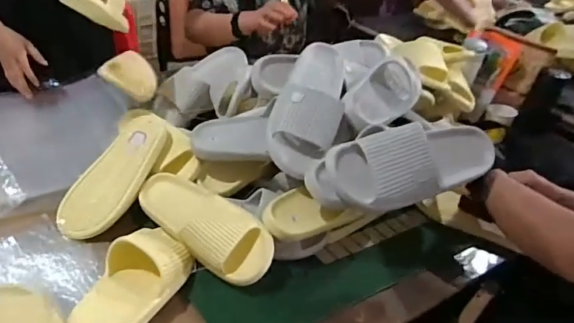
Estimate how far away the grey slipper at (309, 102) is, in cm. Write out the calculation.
Edges: (339, 53), (280, 170)
Real size across the view ≈ 22.6 cm
Apparent size = sqrt((339 - 280)^2 + (170 - 53)^2) = 131 px
Focal length ≈ 450 px
Distance from the camera = focal length * real size / apparent size = 450 * 22.6 / 131 = 77.6 cm
